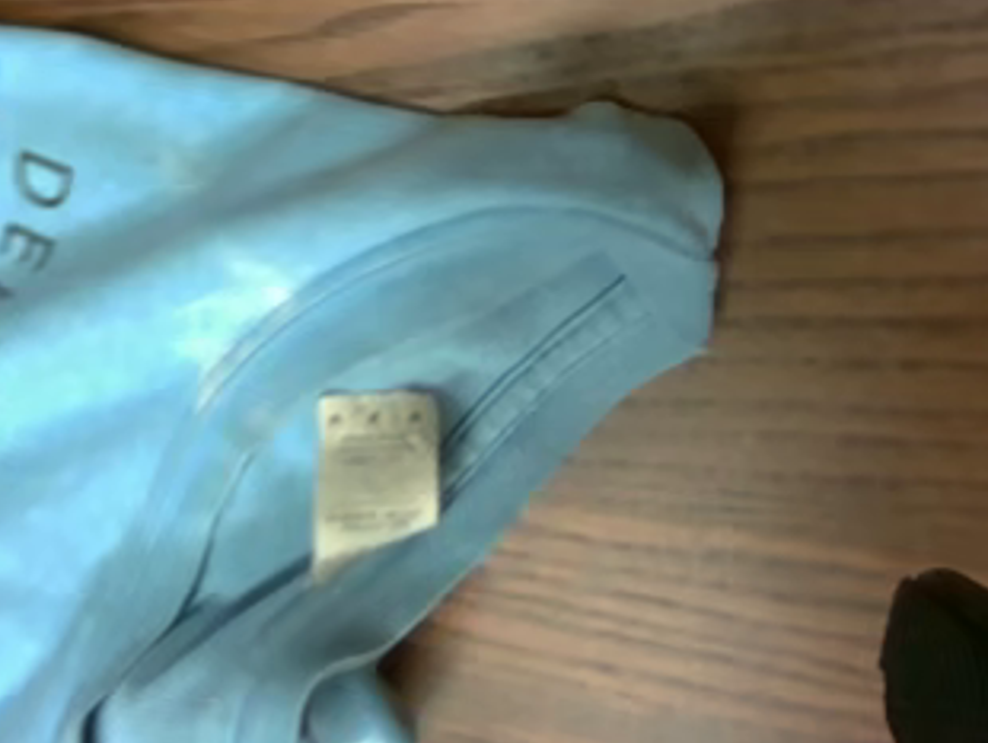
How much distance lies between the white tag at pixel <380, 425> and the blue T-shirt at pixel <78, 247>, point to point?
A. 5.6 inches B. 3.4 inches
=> B.
